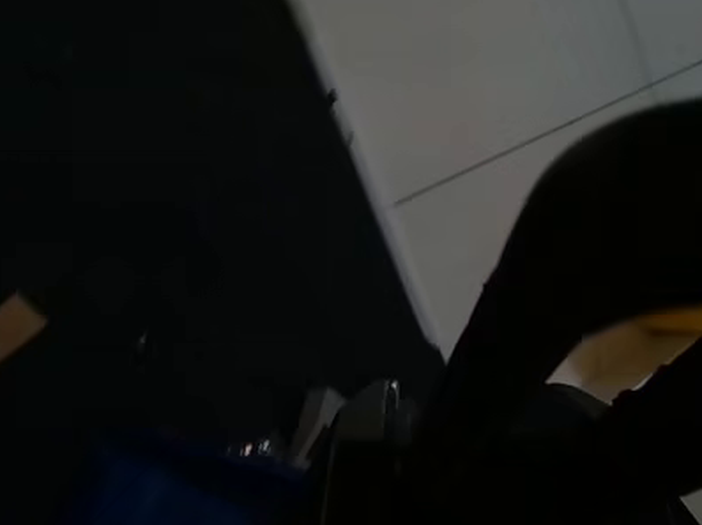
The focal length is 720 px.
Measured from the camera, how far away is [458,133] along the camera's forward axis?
2.867ft

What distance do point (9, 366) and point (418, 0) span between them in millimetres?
590

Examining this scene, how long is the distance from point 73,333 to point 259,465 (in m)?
0.204

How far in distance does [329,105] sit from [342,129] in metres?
0.030

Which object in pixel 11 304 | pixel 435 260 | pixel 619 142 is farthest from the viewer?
pixel 435 260

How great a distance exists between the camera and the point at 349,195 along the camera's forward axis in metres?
0.802

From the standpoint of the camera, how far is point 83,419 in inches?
26.07

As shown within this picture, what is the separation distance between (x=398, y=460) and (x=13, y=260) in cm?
64.0

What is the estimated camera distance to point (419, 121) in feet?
2.793

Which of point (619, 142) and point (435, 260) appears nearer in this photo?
point (619, 142)

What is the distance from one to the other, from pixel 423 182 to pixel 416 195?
0.059 feet

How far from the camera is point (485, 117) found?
89.2 centimetres

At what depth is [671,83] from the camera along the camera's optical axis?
104.3 centimetres

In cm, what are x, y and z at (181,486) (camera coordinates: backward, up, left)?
(-68.6, -21.2, 15.8)

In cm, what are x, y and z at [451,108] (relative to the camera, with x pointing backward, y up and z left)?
(-87.0, 18.6, -12.4)

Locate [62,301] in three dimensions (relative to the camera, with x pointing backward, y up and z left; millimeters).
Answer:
(-660, -35, 254)

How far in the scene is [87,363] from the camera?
0.665m

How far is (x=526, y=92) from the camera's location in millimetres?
921

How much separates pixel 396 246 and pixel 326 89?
0.191m

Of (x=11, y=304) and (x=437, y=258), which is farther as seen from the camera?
(x=437, y=258)

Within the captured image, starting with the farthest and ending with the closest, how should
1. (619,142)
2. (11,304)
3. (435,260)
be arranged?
1. (435,260)
2. (11,304)
3. (619,142)

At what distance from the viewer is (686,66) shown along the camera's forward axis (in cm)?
106.2
